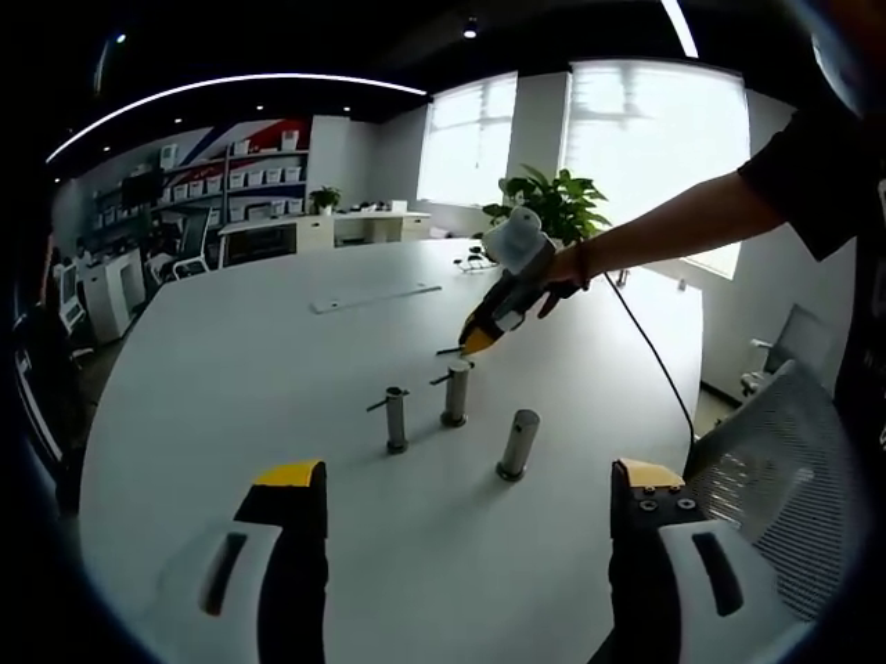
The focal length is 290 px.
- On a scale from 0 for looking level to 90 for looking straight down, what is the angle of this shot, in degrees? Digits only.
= 26
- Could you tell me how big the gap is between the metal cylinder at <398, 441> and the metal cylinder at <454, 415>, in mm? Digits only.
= 49
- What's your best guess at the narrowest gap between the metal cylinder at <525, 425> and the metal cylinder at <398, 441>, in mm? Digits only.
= 79
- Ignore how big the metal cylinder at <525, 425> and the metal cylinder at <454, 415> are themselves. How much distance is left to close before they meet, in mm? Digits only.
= 62
